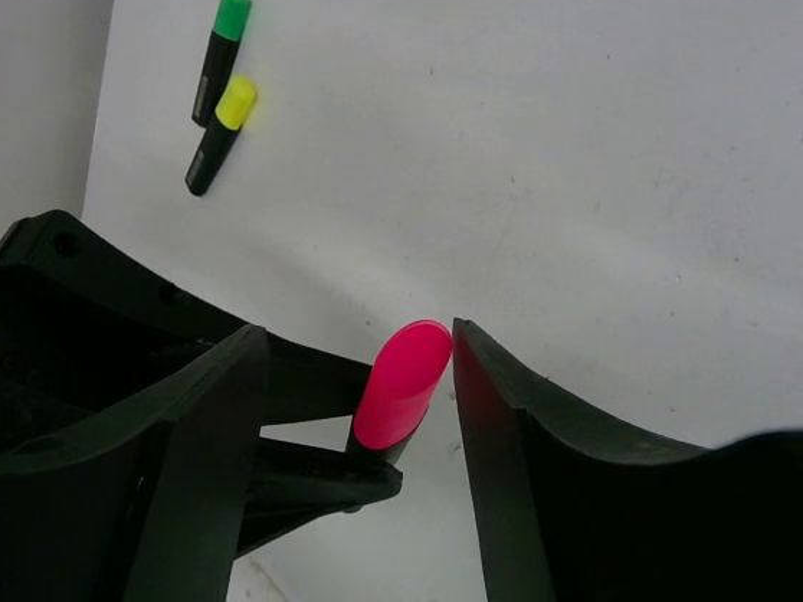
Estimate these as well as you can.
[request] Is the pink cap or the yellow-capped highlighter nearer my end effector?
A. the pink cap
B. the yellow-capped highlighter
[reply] A
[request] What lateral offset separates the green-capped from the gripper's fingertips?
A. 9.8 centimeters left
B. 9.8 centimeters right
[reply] A
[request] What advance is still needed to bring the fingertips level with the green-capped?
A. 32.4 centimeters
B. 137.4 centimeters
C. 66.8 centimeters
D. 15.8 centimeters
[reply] A
